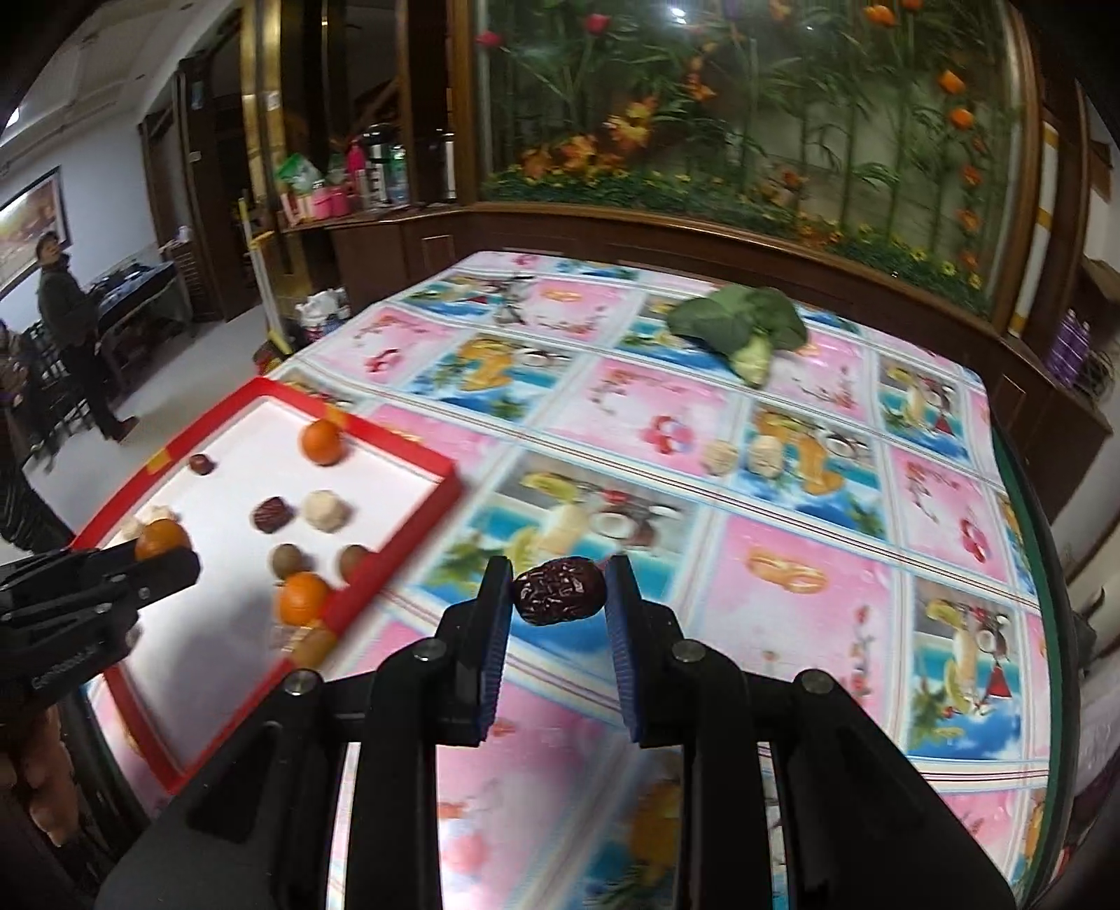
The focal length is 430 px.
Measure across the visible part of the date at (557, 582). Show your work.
Real size: about 1.8 cm
Edge pixels: (553, 559), (564, 622)
Apparent size = sqrt((564 - 553)^2 + (622 - 559)^2) = 64 px
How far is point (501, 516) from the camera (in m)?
0.248
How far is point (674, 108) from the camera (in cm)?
81.9
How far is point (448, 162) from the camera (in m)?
1.206
